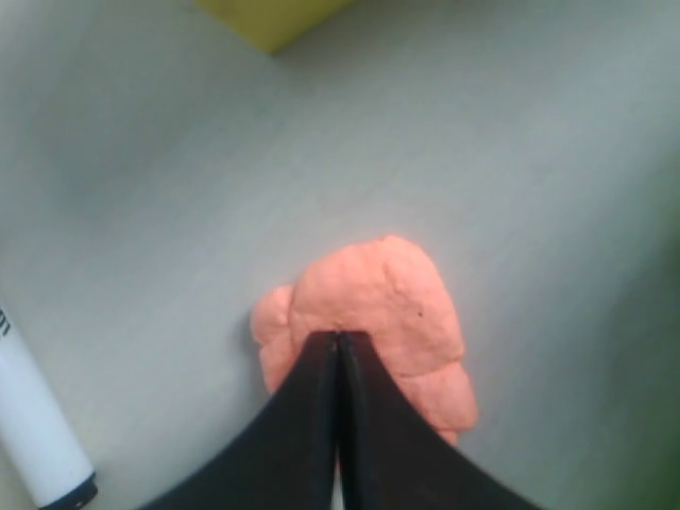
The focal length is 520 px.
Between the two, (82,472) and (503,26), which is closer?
(503,26)

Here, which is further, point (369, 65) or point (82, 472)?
point (82, 472)

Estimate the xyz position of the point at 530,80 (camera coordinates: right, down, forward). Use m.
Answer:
(0.037, -0.029, 0.102)

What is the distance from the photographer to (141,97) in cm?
11.2

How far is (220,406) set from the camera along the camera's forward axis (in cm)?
12.1

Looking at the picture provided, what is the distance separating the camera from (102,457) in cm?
12.7

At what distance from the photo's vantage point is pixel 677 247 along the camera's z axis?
10.4 cm

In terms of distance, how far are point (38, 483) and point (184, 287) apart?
6.1 centimetres

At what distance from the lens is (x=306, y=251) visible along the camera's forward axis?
11.3cm

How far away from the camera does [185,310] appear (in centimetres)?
11.9

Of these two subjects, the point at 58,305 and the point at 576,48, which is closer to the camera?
the point at 576,48

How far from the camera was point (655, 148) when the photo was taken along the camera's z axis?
0.102 metres

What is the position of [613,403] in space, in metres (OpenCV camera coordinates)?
(0.057, 0.036, 0.110)

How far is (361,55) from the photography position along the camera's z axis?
10.5cm

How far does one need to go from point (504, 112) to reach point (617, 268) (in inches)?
1.53

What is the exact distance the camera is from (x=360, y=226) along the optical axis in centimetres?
11.1

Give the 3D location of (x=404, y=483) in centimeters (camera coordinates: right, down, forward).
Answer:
(0.8, 3.0, 6.3)

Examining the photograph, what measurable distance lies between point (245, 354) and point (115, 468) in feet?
0.146

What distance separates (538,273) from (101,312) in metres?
0.097

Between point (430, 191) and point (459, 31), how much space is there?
3.2 cm
